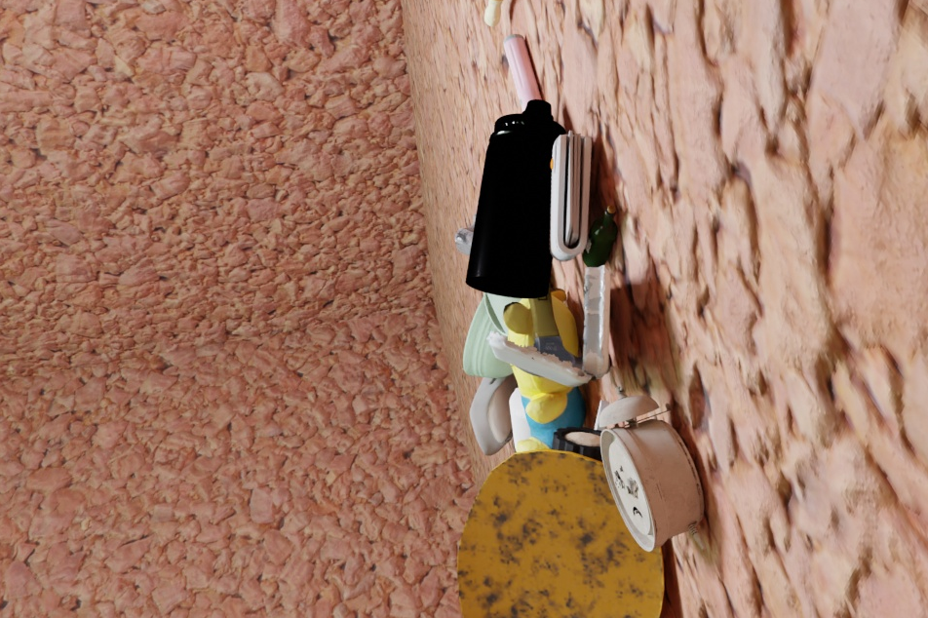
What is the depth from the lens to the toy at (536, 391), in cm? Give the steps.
Opposite edges: (526, 299), (540, 443)
Physical size across the view ≈ 17.2 cm
Size in pixels = √((540 − 526)² + (443 − 299)²) = 145 px
Focal length ≈ 890 px
Depth = focal length × physical size / size in pixels = 890 × 17.2 / 145 = 105.6 cm
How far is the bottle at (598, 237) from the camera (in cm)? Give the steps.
Opposite edges: (612, 208), (592, 267)
Physical size across the view ≈ 5.8 cm
Size in pixels = √((612 − 592)² + (267 − 208)²) = 62 px
Depth = focal length × physical size / size in pixels = 890 × 5.8 / 62 = 83.3 cm
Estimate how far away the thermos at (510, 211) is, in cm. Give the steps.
Opposite edges: (532, 100), (511, 297)
Physical size across the view ≈ 20.8 cm
Size in pixels = √((532 − 511)² + (297 − 100)²) = 198 px
Depth = focal length × physical size / size in pixels = 890 × 20.8 / 198 = 93.5 cm
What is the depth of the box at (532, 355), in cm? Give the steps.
Opposite edges: (488, 336), (610, 335)
Physical size across the view ≈ 11.1 cm
Size in pixels = √((610 − 488)² + (336 − 335)²) = 122 px
Depth = focal length × physical size / size in pixels = 890 × 11.1 / 122 = 81.0 cm
